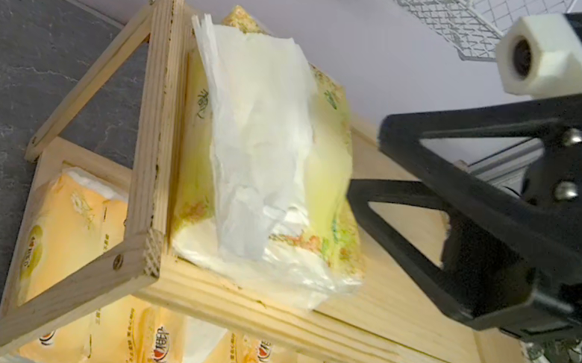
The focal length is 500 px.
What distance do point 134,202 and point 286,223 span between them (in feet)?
0.216

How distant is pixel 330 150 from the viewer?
270 millimetres

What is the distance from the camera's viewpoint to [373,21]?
0.672m

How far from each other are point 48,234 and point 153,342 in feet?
0.357

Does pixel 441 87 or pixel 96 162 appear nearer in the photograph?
pixel 96 162

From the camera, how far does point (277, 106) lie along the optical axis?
0.801 feet

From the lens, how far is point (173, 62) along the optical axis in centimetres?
25.5

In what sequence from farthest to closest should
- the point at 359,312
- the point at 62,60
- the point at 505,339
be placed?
the point at 62,60
the point at 505,339
the point at 359,312

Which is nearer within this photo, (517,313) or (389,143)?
(389,143)

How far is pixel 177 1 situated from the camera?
281 mm

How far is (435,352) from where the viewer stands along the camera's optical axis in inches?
14.08

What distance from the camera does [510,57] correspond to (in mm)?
282

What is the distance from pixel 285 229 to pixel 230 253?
3.0 cm

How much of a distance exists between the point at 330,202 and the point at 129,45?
16.6 cm

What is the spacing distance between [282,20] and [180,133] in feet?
1.430

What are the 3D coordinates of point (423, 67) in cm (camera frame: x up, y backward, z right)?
(15.4, -76.2, 17.4)

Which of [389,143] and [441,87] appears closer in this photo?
[389,143]

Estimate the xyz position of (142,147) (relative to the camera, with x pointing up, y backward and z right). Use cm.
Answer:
(1.5, -23.3, -7.1)

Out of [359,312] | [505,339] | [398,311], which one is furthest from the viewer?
[505,339]

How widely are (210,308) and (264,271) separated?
0.030 m

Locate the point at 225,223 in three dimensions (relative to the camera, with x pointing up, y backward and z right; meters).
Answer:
(-0.015, -0.195, -0.026)

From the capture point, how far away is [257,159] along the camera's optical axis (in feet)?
0.722

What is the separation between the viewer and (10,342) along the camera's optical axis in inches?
10.93
